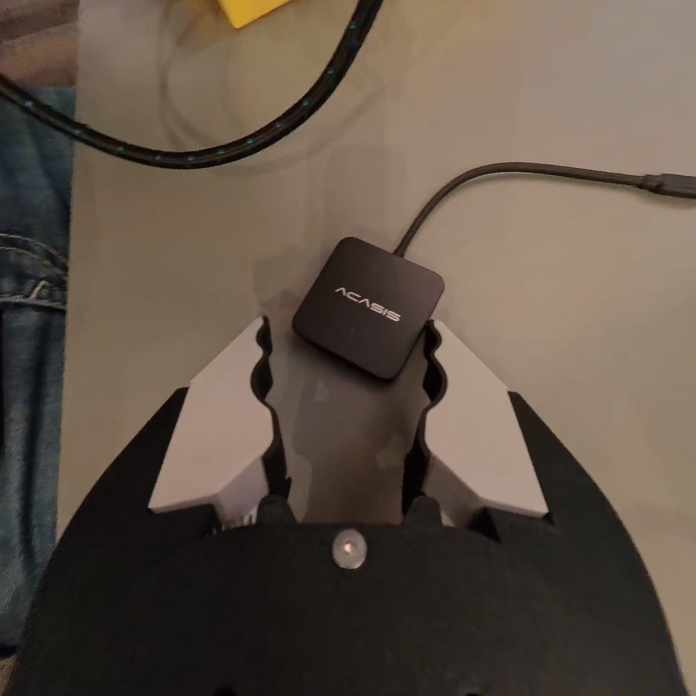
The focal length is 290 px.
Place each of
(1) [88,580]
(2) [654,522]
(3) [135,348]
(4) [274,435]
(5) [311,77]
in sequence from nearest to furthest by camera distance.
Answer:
1. (1) [88,580]
2. (4) [274,435]
3. (2) [654,522]
4. (3) [135,348]
5. (5) [311,77]

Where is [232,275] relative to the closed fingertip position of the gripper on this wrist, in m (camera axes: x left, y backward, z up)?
(0.069, -0.021, 0.028)

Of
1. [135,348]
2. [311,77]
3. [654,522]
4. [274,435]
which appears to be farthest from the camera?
[311,77]

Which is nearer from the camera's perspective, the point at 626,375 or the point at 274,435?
the point at 274,435

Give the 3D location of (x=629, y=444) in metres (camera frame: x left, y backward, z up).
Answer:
(-0.126, -0.131, -0.043)

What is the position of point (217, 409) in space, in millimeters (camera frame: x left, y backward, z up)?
(37, -82, -17)

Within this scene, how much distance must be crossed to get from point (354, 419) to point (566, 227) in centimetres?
15.2

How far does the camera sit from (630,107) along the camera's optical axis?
16.6 centimetres

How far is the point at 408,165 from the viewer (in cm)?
17.5

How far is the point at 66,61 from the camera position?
4.178ft

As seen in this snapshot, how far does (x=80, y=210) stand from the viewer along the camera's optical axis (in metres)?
0.196

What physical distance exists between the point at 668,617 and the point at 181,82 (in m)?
0.399

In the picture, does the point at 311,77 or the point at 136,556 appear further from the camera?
the point at 311,77

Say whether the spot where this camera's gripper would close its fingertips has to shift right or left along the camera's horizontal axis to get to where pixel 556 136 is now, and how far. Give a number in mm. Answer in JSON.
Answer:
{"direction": "right", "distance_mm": 119}

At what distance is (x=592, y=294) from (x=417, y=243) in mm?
92

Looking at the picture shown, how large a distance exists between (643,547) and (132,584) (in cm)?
18.1

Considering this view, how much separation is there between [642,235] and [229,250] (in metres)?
0.225

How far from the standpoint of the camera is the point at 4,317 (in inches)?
6.87

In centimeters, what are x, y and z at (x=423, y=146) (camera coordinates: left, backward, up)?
(-4.6, -17.7, 12.2)

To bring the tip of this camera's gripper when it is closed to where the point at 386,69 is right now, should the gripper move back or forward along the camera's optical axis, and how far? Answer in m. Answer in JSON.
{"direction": "forward", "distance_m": 0.040}

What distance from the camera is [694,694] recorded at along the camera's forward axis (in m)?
0.110

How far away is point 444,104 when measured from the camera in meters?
0.181

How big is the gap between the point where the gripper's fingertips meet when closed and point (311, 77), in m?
0.176

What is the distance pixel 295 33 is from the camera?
0.682ft

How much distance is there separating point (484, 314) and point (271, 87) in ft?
0.683

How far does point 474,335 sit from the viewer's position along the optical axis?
150mm

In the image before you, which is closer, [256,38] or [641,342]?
[641,342]
